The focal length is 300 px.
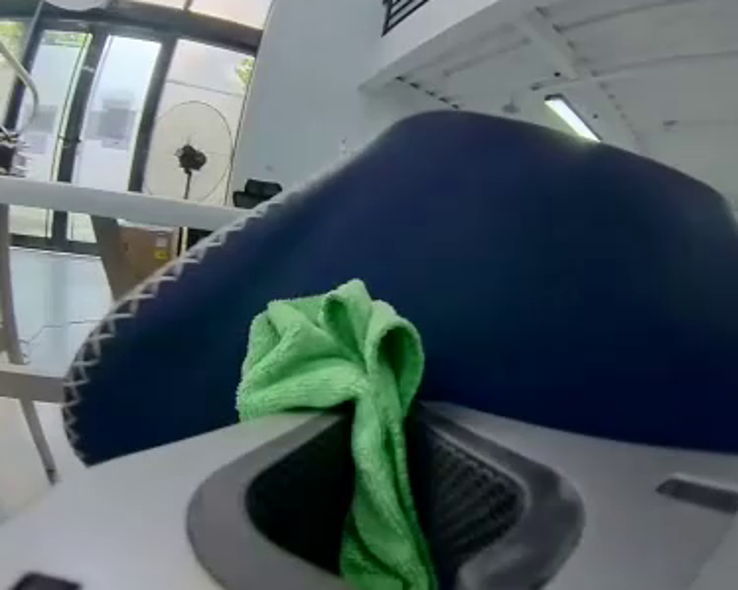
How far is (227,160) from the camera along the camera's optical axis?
275.1cm

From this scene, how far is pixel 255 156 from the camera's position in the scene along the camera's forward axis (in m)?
2.704

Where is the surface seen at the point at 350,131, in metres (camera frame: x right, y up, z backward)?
(-0.213, 1.839, -3.031)

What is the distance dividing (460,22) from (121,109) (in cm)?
320.9

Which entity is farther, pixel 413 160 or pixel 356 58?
pixel 356 58

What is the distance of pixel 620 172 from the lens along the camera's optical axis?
13.3 centimetres

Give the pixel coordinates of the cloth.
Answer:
(336, 371)

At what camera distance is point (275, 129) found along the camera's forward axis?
2699 mm

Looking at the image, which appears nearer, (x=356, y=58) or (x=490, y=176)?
(x=490, y=176)

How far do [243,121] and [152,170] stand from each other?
1.057 m

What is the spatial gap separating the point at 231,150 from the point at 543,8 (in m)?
3.117

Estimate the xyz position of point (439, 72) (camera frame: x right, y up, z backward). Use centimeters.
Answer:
(79.3, 246.3, -271.8)

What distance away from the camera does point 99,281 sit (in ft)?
6.221

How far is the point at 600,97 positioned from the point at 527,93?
0.814 meters

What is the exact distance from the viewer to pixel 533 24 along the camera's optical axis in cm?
144.4

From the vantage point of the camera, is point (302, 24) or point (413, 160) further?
point (302, 24)

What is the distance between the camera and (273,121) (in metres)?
2.661

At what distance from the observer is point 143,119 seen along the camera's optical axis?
222.5 cm
